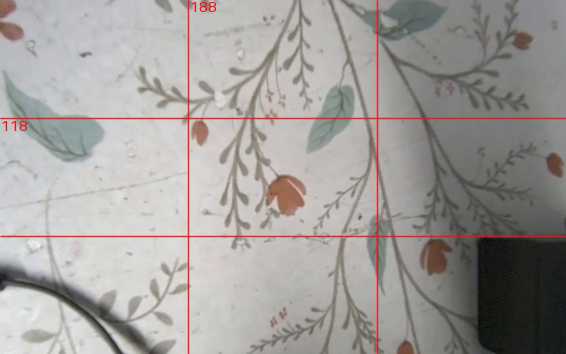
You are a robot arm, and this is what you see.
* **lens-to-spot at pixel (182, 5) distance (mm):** 117
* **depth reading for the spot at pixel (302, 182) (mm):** 117
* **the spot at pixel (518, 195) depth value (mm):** 130
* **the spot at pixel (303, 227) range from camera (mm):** 116
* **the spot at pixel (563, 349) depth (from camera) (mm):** 99
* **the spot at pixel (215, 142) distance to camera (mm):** 114
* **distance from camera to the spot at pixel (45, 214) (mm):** 105
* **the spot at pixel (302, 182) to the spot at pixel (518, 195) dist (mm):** 77
